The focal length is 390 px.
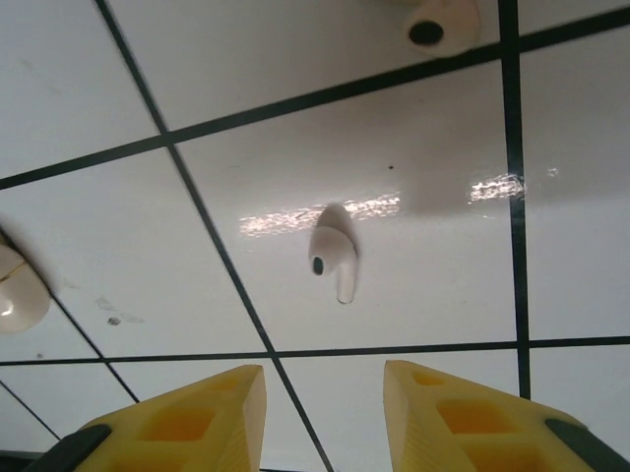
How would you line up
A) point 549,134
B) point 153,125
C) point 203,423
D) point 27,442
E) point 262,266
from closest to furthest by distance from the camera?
point 203,423
point 549,134
point 153,125
point 262,266
point 27,442

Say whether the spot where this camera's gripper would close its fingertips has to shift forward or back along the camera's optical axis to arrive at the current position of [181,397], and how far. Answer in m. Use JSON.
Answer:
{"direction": "back", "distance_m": 0.020}

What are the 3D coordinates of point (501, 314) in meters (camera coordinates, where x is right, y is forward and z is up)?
(0.064, 0.133, -0.026)

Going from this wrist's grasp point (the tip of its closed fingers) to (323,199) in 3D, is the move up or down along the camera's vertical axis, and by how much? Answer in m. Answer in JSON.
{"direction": "up", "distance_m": 0.047}

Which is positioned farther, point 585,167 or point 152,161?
point 152,161

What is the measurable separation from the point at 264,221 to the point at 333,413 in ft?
0.354

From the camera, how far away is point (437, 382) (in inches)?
3.01

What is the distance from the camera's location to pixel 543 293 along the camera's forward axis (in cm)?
12.5

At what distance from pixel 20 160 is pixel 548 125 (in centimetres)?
17.4

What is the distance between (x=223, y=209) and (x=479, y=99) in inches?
3.37

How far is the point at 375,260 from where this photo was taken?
5.21 inches

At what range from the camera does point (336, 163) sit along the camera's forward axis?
0.381 feet

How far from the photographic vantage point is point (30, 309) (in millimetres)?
168

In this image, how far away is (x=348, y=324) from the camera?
152 mm

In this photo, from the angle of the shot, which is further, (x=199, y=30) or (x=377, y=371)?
(x=377, y=371)

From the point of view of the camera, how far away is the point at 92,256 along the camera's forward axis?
16.2 centimetres

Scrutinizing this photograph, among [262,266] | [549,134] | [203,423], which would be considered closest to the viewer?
[203,423]

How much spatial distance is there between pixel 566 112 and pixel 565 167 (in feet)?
0.049

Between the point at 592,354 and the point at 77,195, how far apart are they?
0.640ft

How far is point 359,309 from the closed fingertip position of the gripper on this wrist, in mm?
56

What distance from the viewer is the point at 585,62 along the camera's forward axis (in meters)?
0.089

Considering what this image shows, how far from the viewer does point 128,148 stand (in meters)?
0.129

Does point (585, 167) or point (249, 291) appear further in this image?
point (249, 291)

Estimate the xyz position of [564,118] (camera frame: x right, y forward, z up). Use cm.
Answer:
(6.3, 9.6, 3.0)

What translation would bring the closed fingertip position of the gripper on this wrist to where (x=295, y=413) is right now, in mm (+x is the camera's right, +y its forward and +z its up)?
(-12, 101, -52)

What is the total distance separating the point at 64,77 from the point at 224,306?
97 millimetres

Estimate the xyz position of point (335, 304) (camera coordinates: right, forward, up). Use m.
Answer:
(0.008, 0.147, -0.024)
